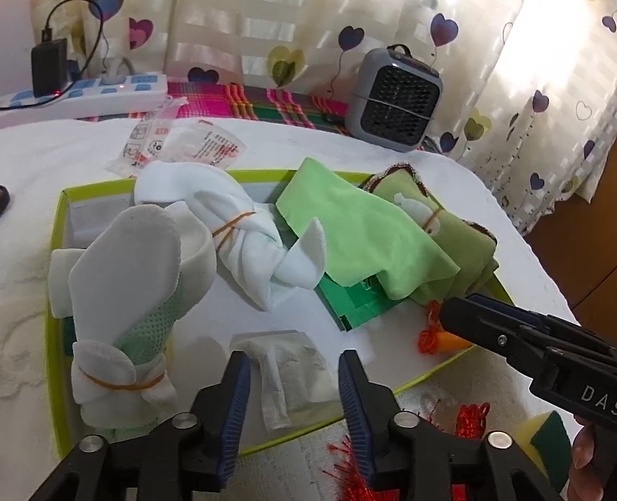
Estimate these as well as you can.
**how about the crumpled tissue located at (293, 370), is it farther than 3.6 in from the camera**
yes

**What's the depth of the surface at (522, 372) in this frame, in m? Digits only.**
0.107

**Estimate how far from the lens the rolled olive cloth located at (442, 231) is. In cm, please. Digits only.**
20.9

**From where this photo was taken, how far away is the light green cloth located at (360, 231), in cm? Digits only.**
18.3

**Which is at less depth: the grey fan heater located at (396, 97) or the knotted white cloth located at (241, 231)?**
knotted white cloth

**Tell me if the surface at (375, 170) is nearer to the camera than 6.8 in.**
no

